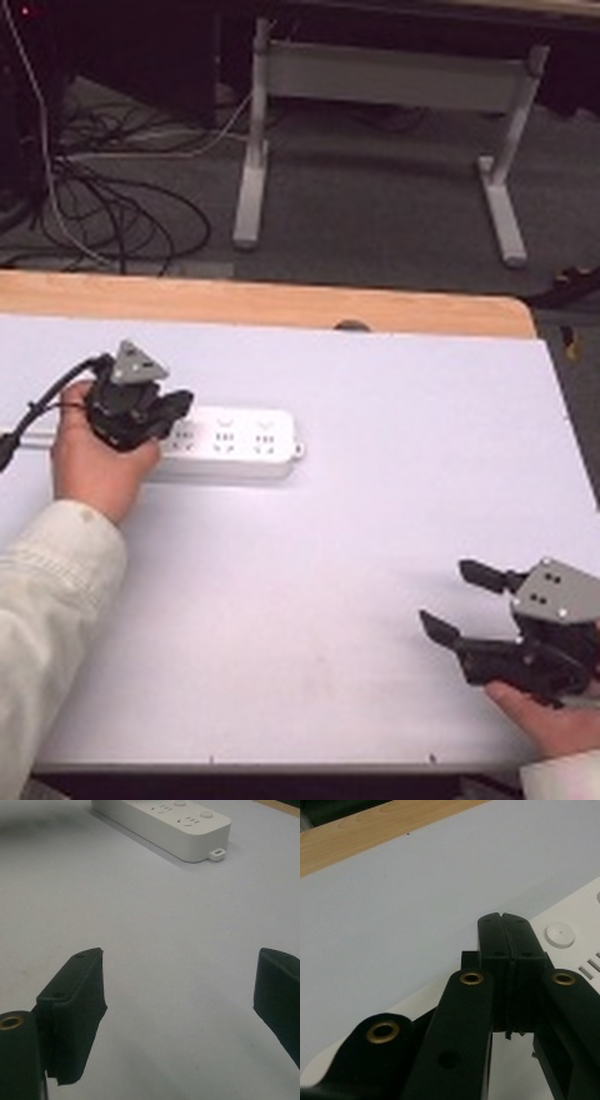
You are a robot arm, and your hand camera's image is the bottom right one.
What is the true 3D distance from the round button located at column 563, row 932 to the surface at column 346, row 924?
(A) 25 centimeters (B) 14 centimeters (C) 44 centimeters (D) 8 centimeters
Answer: B
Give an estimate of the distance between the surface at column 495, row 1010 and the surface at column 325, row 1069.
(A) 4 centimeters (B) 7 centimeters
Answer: B
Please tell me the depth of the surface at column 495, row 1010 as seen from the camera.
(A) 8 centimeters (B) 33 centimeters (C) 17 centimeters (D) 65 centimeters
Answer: A
